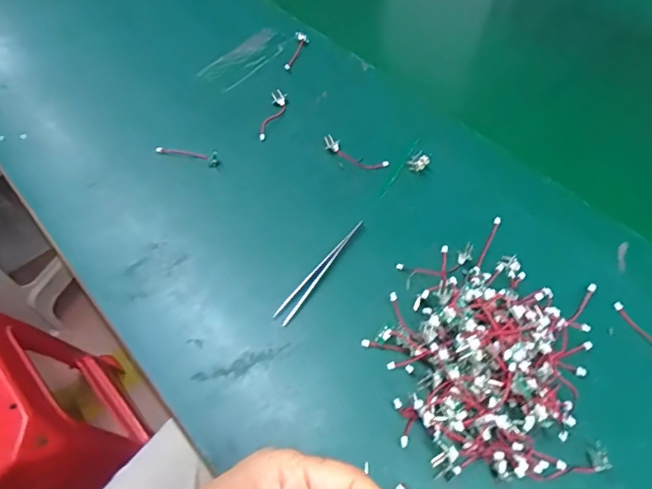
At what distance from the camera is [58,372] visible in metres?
1.083

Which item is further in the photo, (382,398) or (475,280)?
(475,280)

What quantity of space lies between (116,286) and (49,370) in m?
0.897

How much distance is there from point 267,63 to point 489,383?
391 millimetres

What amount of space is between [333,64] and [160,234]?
0.264 metres

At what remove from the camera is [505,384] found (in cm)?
28.1

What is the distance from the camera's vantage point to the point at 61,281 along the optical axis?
112.0 cm

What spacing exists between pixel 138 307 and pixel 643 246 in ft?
1.305

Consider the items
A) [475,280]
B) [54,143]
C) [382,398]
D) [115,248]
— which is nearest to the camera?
[382,398]

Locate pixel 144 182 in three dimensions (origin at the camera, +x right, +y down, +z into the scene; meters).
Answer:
(-0.164, -0.056, 0.419)

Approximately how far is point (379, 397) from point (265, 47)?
0.407 meters

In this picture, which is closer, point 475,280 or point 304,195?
point 475,280

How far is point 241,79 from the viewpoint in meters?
0.490

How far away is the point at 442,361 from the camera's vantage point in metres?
0.298

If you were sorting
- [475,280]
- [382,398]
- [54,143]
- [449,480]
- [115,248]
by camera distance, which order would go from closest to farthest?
[449,480] → [382,398] → [475,280] → [115,248] → [54,143]

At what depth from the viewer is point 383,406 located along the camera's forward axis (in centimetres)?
29.6

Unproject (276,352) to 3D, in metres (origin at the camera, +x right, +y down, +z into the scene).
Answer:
(-0.035, 0.075, 0.323)

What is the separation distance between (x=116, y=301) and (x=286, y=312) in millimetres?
132

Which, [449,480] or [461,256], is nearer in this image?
[449,480]

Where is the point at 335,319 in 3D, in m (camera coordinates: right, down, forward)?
(0.007, 0.054, 0.333)

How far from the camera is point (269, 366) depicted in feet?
1.045

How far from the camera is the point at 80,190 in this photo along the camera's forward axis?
421mm

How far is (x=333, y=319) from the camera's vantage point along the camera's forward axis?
1.093 feet
